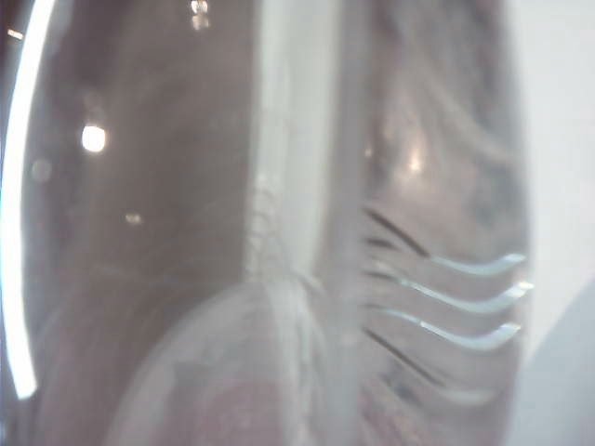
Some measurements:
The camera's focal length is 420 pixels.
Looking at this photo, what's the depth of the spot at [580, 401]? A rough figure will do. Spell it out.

fifteen centimetres

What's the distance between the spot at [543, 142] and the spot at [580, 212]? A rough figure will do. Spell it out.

three centimetres

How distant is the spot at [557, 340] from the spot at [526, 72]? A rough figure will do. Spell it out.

eleven centimetres

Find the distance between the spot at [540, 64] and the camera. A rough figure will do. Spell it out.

sixteen centimetres

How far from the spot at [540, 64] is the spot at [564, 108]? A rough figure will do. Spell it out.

two centimetres

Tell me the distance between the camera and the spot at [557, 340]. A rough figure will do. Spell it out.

sixteen centimetres

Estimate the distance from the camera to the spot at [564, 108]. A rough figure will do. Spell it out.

fifteen centimetres

